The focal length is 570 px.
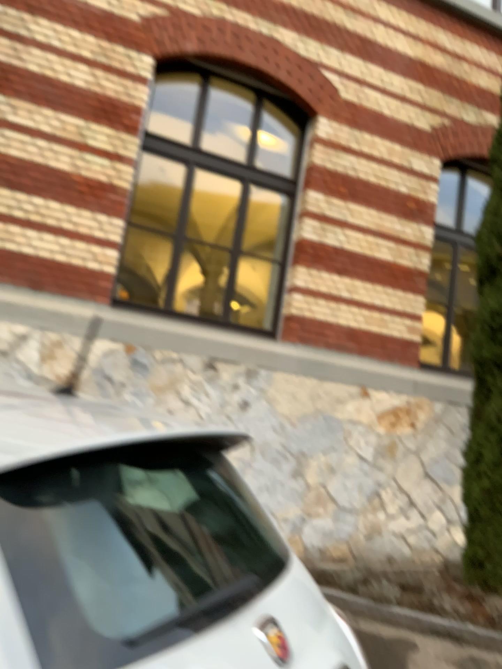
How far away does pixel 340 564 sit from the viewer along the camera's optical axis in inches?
180

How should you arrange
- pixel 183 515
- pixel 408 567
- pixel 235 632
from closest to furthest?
1. pixel 235 632
2. pixel 183 515
3. pixel 408 567

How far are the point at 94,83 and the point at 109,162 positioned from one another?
2.21 ft

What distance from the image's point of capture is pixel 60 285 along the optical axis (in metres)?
4.68

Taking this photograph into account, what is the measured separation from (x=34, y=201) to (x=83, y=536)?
13.6 feet

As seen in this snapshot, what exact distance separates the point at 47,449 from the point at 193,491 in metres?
0.49

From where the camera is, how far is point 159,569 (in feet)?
3.76

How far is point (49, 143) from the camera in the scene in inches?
186

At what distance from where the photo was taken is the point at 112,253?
490cm

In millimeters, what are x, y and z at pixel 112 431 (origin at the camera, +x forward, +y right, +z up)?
(1156, -281, -212)

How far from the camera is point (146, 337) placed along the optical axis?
15.7 feet

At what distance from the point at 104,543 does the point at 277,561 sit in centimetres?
59

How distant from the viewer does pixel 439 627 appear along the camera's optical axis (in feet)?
12.8

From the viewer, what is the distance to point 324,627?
4.99ft

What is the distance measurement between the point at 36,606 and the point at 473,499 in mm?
4115

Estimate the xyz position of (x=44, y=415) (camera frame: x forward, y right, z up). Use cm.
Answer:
(116, -42, -18)

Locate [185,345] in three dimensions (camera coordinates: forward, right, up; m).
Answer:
(4.96, -0.56, -0.16)

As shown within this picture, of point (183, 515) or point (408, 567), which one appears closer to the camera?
point (183, 515)

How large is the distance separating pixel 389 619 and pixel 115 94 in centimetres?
472

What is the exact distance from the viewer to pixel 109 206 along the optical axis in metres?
4.90

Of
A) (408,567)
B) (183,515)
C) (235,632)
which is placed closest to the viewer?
(235,632)
